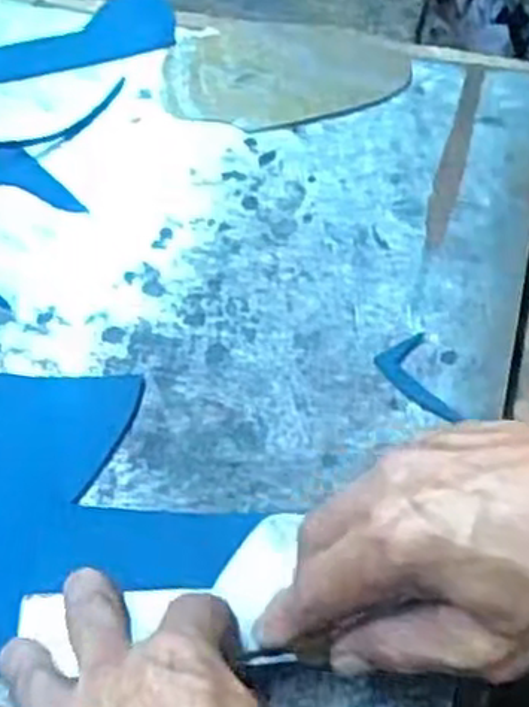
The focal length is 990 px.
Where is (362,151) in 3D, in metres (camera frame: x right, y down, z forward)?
(0.054, -0.112, 0.541)

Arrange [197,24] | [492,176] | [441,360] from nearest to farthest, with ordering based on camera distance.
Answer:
[441,360]
[492,176]
[197,24]

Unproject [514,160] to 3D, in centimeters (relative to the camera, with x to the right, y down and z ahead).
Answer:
(13.6, -10.5, 53.4)

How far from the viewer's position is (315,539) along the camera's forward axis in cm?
35.6

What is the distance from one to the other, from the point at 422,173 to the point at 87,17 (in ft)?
0.811

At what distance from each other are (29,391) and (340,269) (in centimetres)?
16.4

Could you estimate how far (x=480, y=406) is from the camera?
452 millimetres

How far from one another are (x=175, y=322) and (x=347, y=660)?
0.190 metres

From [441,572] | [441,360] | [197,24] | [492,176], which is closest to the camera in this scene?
[441,572]

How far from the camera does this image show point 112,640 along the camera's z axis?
33.6 centimetres

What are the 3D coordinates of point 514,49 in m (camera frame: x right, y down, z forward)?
(0.298, -0.360, 1.155)

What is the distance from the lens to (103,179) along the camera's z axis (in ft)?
1.764

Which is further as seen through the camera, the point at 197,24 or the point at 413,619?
the point at 197,24

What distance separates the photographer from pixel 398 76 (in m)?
0.567

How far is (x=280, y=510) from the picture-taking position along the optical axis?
42.9 cm

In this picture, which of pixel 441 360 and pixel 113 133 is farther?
pixel 113 133

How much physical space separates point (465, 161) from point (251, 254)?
0.133 meters

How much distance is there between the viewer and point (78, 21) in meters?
0.614

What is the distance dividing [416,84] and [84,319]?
23.8cm

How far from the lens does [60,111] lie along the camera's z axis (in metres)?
0.578

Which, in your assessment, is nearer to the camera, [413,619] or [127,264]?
[413,619]

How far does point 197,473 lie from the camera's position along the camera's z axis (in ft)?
1.439

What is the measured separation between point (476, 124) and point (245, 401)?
0.711 ft
